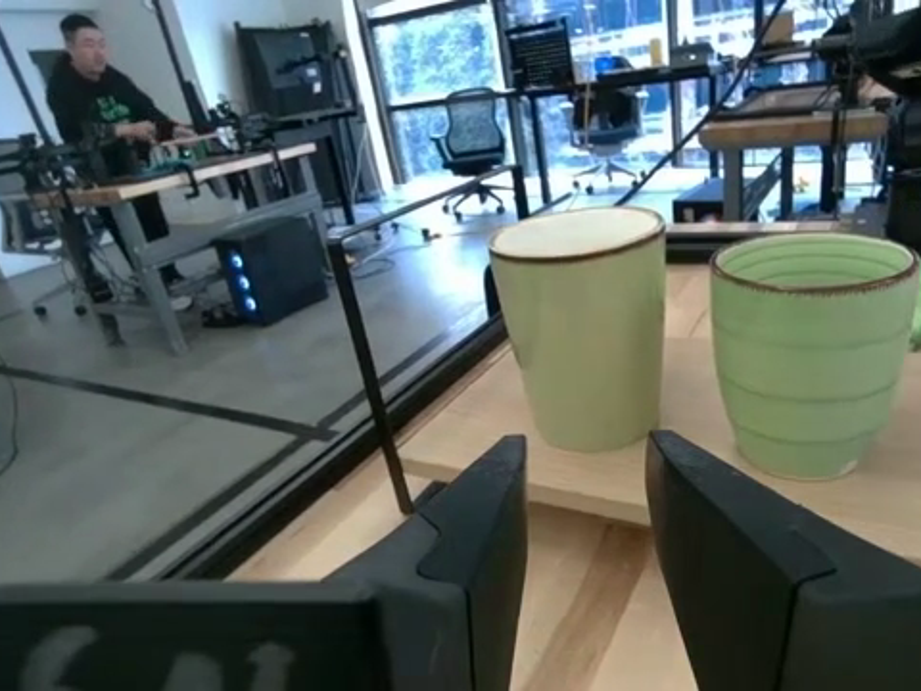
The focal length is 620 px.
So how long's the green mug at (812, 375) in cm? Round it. 12
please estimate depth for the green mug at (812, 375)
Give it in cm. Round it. 27
